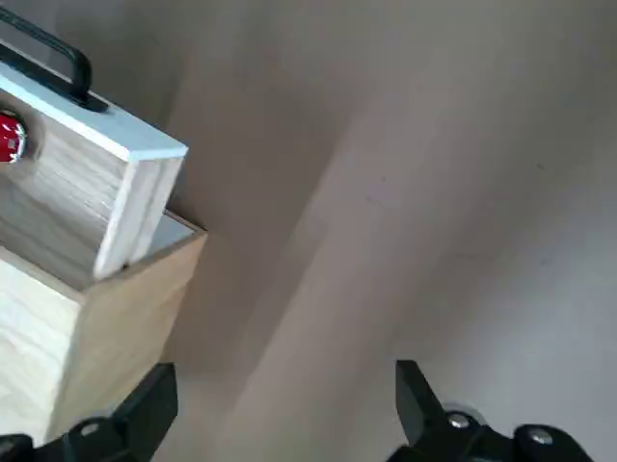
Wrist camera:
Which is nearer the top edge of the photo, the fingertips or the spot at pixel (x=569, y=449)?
The fingertips are nearer the top of the photo than the spot at pixel (x=569, y=449).
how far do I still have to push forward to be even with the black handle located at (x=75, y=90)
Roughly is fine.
In the gripper's forward direction, the gap from the tips to the black handle located at (x=75, y=90) measures 16cm.
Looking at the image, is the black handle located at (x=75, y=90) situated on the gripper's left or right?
In the photo, the black handle located at (x=75, y=90) is found to the left of the gripper.
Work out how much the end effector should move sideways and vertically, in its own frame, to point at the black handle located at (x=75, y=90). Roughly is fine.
The in-plane displacement from the gripper axis to the black handle located at (x=75, y=90) amounts to 18cm to the left and 15cm up.
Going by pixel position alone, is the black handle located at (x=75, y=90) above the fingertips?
Yes.
